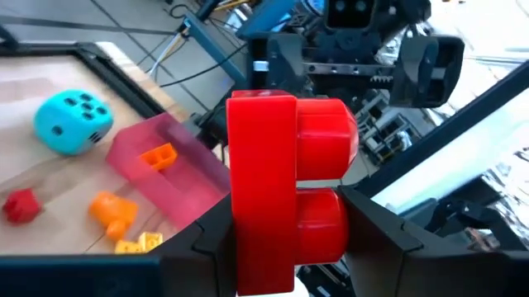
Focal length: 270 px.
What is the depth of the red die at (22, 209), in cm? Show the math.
True size ≈ 4.1 cm
Opposite edges: (13, 191), (28, 221)
Apparent size = √((28 − 13)² + (221 − 191)²) = 34 px
Depth = focal length × true size / apparent size = 270 × 4.1 / 34 = 32.6 cm
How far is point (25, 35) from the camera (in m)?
1.815
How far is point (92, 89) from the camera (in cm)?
59.3
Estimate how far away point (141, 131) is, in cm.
56.6
